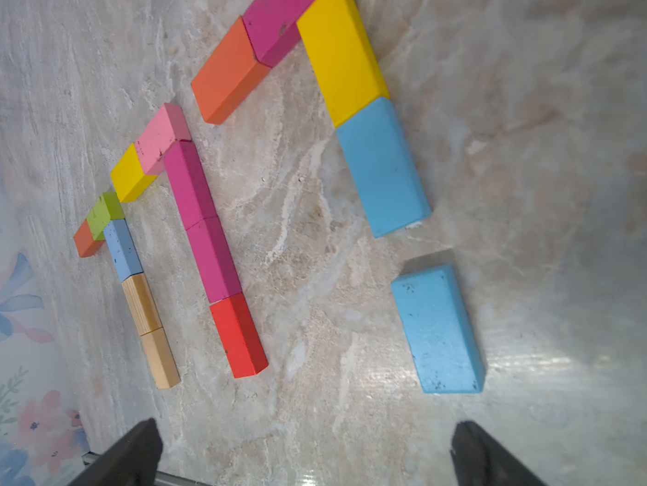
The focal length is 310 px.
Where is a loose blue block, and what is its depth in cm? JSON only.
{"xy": [440, 329], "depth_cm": 15.2}
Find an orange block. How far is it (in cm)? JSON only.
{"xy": [229, 72], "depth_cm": 19.9}
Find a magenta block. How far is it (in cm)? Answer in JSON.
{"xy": [271, 23], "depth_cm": 17.5}
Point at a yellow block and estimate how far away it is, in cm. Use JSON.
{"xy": [338, 52], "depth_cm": 15.6}
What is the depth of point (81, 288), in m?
0.462
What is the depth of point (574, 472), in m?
0.142
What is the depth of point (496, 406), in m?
0.157
